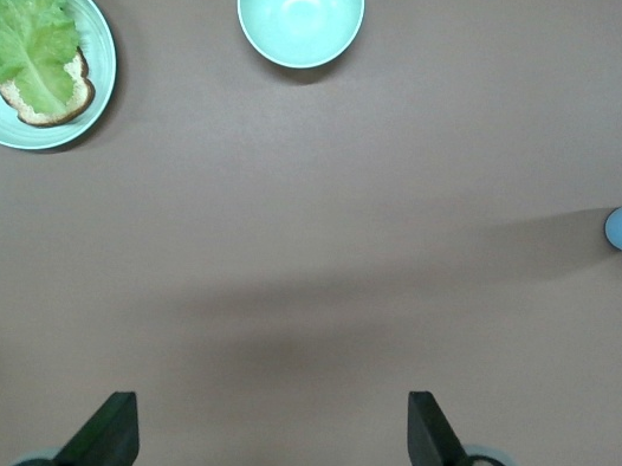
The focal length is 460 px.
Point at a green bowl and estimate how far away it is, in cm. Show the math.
Location: (300, 1)
Endpoints: (238, 4), (363, 4)
Size in pixels = 363 - 238 = 125 px
Actual size: about 13.7 cm
Distance from the camera = focal length * actual size / size in pixels = 460 * 13.7 / 125 = 50.4 cm
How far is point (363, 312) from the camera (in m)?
0.58
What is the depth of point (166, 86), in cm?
54.4
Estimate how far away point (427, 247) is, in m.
0.57
